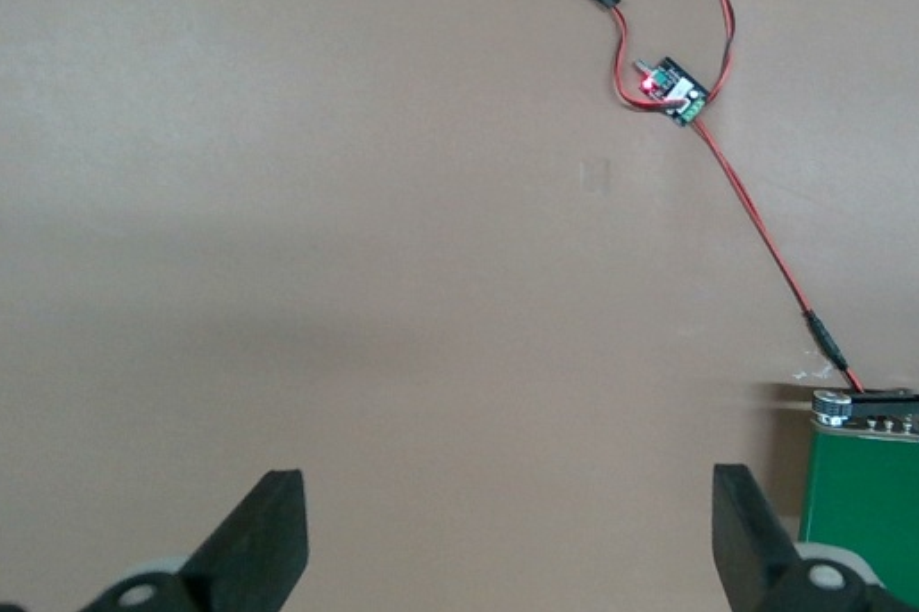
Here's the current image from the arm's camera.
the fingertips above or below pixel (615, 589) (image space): above
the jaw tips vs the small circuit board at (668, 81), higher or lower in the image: lower
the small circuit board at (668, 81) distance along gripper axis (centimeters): 41
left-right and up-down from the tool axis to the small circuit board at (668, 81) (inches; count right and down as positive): (4, -6)
